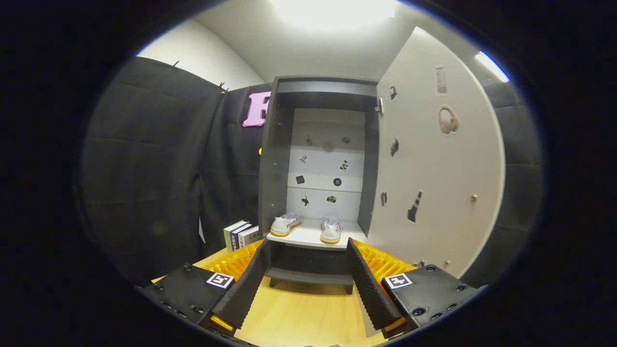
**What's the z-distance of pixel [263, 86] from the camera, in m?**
0.922 m

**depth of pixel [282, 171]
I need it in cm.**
63.5 cm

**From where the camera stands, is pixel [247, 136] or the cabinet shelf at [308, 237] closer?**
the cabinet shelf at [308, 237]

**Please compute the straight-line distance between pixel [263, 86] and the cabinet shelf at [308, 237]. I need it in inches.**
44.7 in

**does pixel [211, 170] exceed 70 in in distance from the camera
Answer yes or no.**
no

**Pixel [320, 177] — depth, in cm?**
72.2 cm

